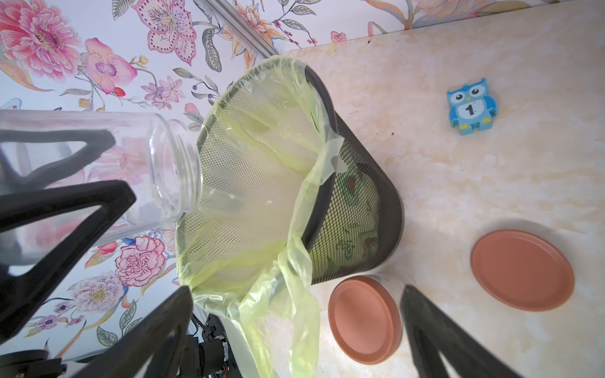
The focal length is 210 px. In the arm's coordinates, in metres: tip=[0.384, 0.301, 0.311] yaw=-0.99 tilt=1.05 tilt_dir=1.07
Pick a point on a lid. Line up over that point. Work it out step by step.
Lid: pixel (521, 269)
Where the gripper would land: (424, 287)
Gap right in the image ~ 0.104 m
Gap up in the image ~ 0.019 m
Image right, in the arm's axes = (cos(yaw), sin(yaw)) = (cos(-0.99), sin(-0.99)) = (0.549, -0.836)
Image up, in the arm's axes = (-sin(yaw), cos(yaw)) = (0.836, 0.549)
Move = gap right * image right + gap up * image up = 0.104 * (0.549, -0.836) + 0.019 * (0.836, 0.549) = (0.073, -0.077) m
Goal = tip + move = (0.384, 0.301) + (0.073, -0.077) = (0.457, 0.224) m
Distance to move = sqrt(0.073**2 + (-0.077)**2) = 0.106 m
Lined up before moving (within 0.02 m)? 0.106 >= 0.02, so no
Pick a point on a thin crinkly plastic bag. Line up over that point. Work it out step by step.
Thin crinkly plastic bag: pixel (269, 145)
Where the gripper would land: (424, 287)
Gap right in the image ~ -0.132 m
Gap up in the image ~ 0.180 m
Image right, in the arm's axes = (cos(yaw), sin(yaw)) = (cos(-0.99), sin(-0.99)) = (0.549, -0.836)
Image up, in the arm's axes = (-sin(yaw), cos(yaw)) = (0.836, 0.549)
Move = gap right * image right + gap up * image up = -0.132 * (0.549, -0.836) + 0.180 * (0.836, 0.549) = (0.078, 0.209) m
Goal = tip + move = (0.384, 0.301) + (0.078, 0.209) = (0.462, 0.510) m
Distance to move = sqrt(0.078**2 + 0.209**2) = 0.223 m
Lined up before moving (within 0.02 m)? 0.223 >= 0.02, so no
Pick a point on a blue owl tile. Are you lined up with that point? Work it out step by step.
Blue owl tile: pixel (473, 108)
Where the gripper would land: (424, 287)
Gap right in the image ~ 0.115 m
Gap up in the image ~ 0.222 m
Image right, in the arm's axes = (cos(yaw), sin(yaw)) = (cos(-0.99), sin(-0.99)) = (0.549, -0.836)
Image up, in the arm's axes = (-sin(yaw), cos(yaw)) = (0.836, 0.549)
Move = gap right * image right + gap up * image up = 0.115 * (0.549, -0.836) + 0.222 * (0.836, 0.549) = (0.249, 0.026) m
Goal = tip + move = (0.384, 0.301) + (0.249, 0.026) = (0.633, 0.327) m
Distance to move = sqrt(0.249**2 + 0.026**2) = 0.250 m
Lined up (within 0.02 m)? 0.250 >= 0.02, so no
